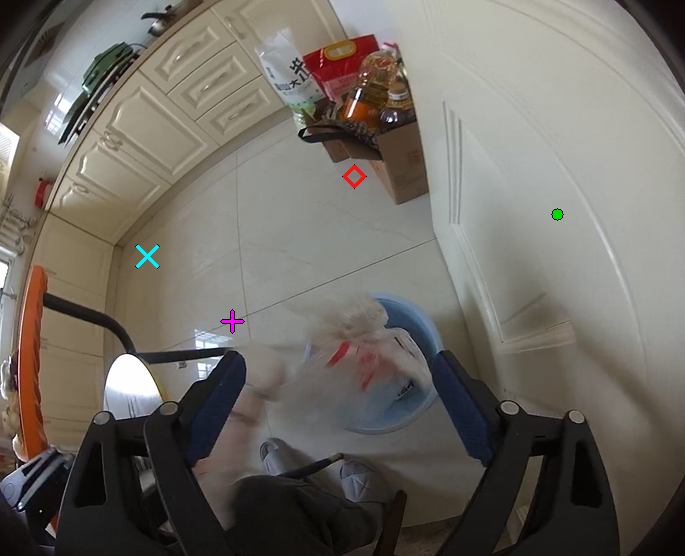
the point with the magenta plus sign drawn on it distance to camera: 34.9 inches
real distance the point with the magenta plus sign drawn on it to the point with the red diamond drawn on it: 26.4 inches
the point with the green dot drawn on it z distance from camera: 4.8 inches
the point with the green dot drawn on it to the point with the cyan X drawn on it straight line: 67.3 inches
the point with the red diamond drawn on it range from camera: 34.7 inches
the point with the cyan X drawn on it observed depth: 50.0 inches
